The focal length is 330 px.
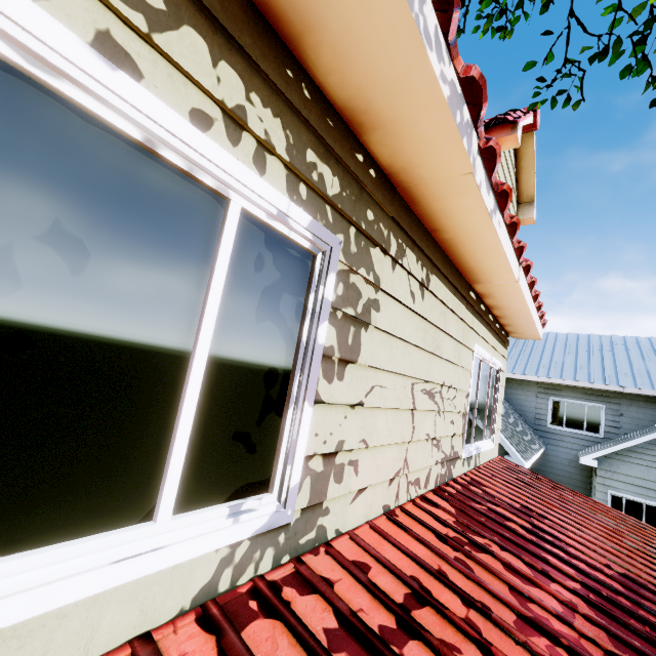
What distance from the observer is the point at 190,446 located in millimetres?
1170

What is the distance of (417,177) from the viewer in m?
2.06

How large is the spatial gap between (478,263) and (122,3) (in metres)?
3.07

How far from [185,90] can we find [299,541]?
6.23ft

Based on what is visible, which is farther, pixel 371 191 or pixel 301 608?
pixel 371 191

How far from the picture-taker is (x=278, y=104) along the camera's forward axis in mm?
1349

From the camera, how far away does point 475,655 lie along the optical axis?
137cm

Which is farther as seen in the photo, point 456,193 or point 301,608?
point 456,193

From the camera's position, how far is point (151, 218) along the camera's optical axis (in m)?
1.02

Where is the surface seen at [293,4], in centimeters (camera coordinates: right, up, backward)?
(-13, 119, -121)

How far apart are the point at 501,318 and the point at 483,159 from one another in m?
3.31

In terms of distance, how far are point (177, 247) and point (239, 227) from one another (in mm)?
276

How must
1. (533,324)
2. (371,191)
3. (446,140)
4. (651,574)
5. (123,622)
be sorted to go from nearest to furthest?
(123,622) < (446,140) < (371,191) < (651,574) < (533,324)

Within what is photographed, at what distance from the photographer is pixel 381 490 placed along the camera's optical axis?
228 centimetres

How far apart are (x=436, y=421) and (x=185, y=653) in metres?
2.56

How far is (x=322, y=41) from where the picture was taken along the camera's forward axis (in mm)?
1320

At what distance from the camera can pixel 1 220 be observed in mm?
763

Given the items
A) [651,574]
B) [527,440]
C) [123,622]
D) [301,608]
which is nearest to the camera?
[123,622]

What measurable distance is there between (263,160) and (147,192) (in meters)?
0.49

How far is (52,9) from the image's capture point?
77cm

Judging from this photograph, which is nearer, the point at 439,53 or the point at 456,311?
the point at 439,53

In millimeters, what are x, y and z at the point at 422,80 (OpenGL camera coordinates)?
(408, 1064, -1410)

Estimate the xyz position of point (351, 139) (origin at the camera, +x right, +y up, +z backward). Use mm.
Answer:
(124, 1012, -1765)
